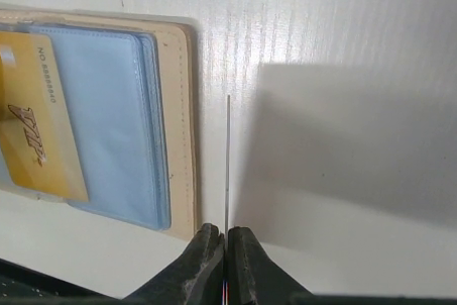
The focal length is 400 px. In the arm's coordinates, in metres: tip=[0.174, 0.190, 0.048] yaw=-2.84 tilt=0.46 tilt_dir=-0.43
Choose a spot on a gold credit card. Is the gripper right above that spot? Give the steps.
Gold credit card: pixel (23, 125)
Going straight down, the gripper lands at: (255, 183)
Offset right in the image ≈ -0.123 m
Offset up in the image ≈ 0.011 m
Image right, in the arm's axes = (cos(yaw), sin(yaw)) = (cos(-2.84), sin(-2.84)) = (-0.955, -0.297)
Image up, in the arm's axes = (-sin(yaw), cos(yaw)) = (0.297, -0.955)
Move = offset right × image right + offset up × image up = -0.123 × (-0.955, -0.297) + 0.011 × (0.297, -0.955) = (0.121, 0.026) m
New position = tip + move = (0.174, 0.190) + (0.121, 0.026) = (0.295, 0.216) m
Distance to move = √(0.121² + 0.026²) = 0.124 m
Lined up (within 0.02 m)? 0.124 ≥ 0.02, so no
